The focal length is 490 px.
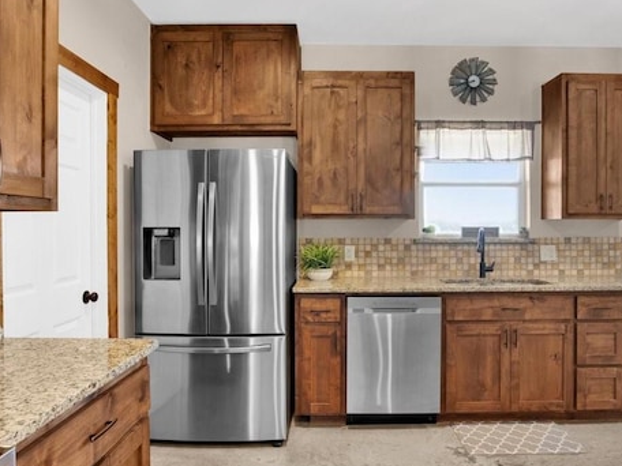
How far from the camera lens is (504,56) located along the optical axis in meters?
3.79

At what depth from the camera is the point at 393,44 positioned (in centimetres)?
377

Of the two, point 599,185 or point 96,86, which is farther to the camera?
point 599,185

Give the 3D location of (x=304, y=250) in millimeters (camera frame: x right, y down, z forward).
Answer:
(-42, 125, 3605)

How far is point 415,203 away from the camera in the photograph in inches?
149

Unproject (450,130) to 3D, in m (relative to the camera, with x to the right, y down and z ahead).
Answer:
(1.10, -0.81, 3.79)

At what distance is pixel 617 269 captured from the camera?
3.76 metres

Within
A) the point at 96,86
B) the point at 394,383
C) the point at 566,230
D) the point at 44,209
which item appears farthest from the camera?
the point at 566,230

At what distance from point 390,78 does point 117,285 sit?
7.51 ft

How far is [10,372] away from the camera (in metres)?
1.42

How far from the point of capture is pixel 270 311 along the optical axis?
9.62 ft

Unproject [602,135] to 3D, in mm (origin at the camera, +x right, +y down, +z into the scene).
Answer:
(2069, -693, 3403)

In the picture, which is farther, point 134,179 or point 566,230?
point 566,230

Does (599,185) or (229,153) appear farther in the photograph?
(599,185)

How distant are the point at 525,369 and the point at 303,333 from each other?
1488 mm

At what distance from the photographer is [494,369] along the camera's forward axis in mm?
3185

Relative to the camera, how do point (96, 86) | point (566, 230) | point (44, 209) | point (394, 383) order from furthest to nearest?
point (566, 230)
point (394, 383)
point (96, 86)
point (44, 209)

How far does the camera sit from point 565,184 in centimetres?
342

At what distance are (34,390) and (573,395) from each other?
317 cm

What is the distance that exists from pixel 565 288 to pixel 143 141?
2.96 metres

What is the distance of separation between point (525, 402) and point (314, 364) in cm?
142

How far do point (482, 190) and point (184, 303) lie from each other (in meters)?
2.45

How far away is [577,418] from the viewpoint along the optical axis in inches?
127
